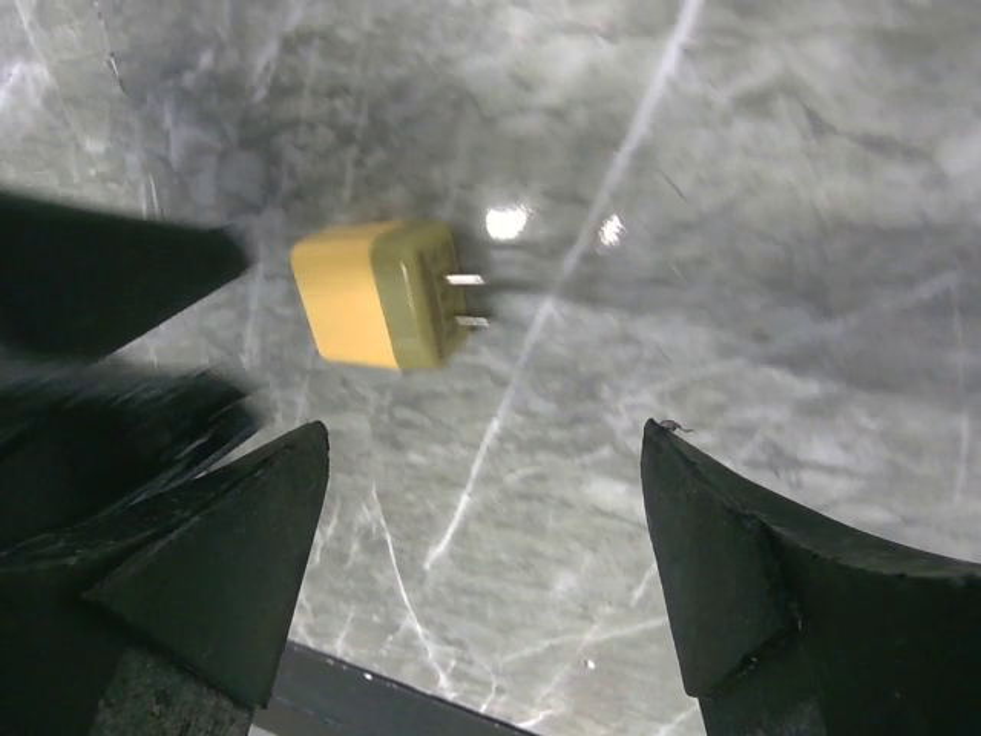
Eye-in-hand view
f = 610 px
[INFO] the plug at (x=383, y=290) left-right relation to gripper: left
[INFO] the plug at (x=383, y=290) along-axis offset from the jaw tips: 4 cm
